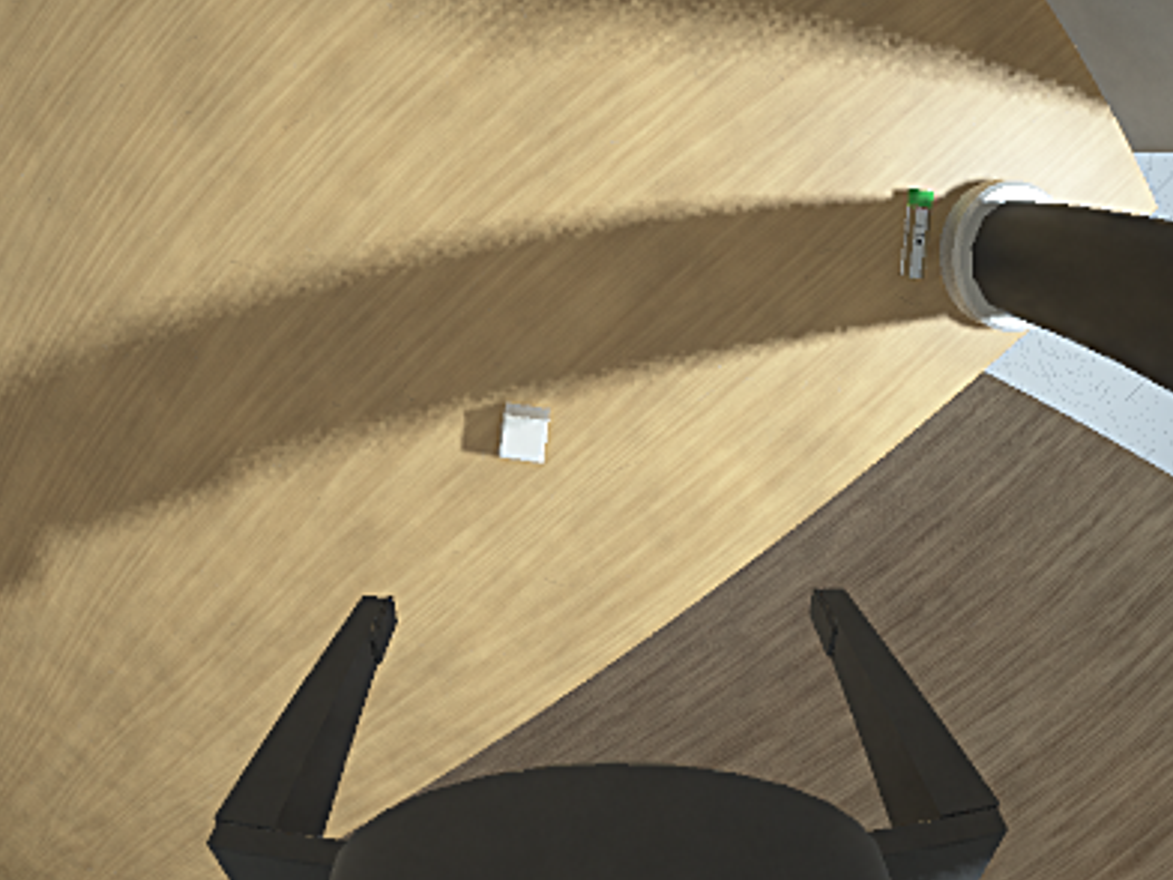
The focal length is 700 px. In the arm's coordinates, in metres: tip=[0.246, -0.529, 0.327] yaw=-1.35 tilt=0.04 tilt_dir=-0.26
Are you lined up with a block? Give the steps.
Block: at (525, 432)
Going straight down, the gripper lands at: (591, 377)
Gap right in the picture ≈ -0.036 m
Gap up in the picture ≈ -0.022 m
Picture right, in the arm's axes = (cos(yaw), sin(yaw)) = (cos(-1.35), sin(-1.35)) = (0.219, -0.976)
Picture up, in the arm's axes = (-sin(yaw), cos(yaw)) = (0.976, 0.219)
Move = gap right · picture right + gap up · picture up = -0.036 · (0.219, -0.976) + (-0.022) · (0.976, 0.219) = (-0.029, 0.030) m
Goal = tip + move = (0.246, -0.529) + (-0.029, 0.030) = (0.217, -0.499) m
Distance to move = √((-0.029)² + 0.030²) = 0.042 m
Lined up (within 0.02 m)? 0.042 ≥ 0.02, so no
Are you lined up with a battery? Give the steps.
Battery: at (917, 234)
Going straight down, the gripper lands at: (591, 377)
Gap right in the picture ≈ 0.180 m
Gap up in the picture ≈ 0.084 m
Picture right, in the arm's axes = (cos(yaw), sin(yaw)) = (cos(-1.35), sin(-1.35)) = (0.219, -0.976)
Picture up, in the arm's axes = (-sin(yaw), cos(yaw)) = (0.976, 0.219)
Move = gap right · picture right + gap up · picture up = 0.180 · (0.219, -0.976) + 0.084 · (0.976, 0.219) = (0.121, -0.157) m
Goal = tip + move = (0.246, -0.529) + (0.121, -0.157) = (0.367, -0.686) m
Distance to move = √(0.121² + (-0.157)²) = 0.198 m
Lined up (within 0.02 m)? 0.198 ≥ 0.02, so no
